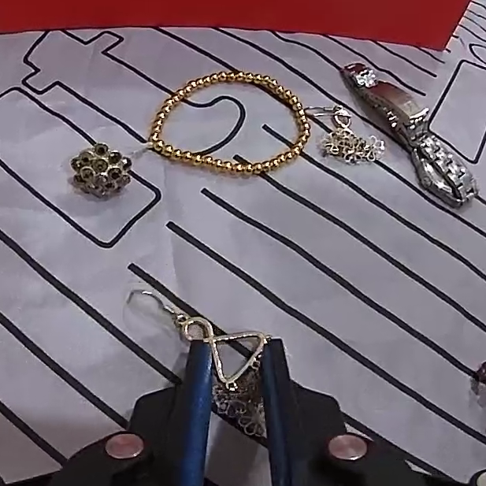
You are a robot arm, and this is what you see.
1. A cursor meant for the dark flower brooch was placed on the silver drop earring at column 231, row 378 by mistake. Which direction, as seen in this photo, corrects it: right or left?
Left
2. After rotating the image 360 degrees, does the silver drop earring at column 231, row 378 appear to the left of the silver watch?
Yes
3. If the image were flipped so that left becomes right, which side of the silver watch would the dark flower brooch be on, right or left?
Right
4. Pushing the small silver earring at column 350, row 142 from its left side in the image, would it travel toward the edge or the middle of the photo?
The edge
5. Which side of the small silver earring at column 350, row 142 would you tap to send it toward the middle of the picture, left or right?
Right
